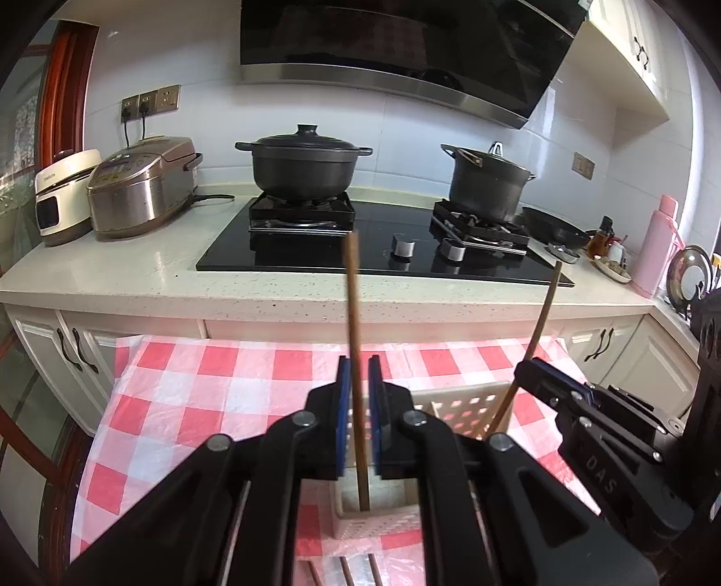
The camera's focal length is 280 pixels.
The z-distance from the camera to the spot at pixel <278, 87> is sixty-five centimetres.
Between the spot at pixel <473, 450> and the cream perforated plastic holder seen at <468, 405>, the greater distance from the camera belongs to the cream perforated plastic holder seen at <468, 405>.
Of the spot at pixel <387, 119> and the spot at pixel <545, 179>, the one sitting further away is the spot at pixel <545, 179>.
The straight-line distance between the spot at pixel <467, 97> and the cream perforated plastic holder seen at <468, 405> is eighty-six centimetres.
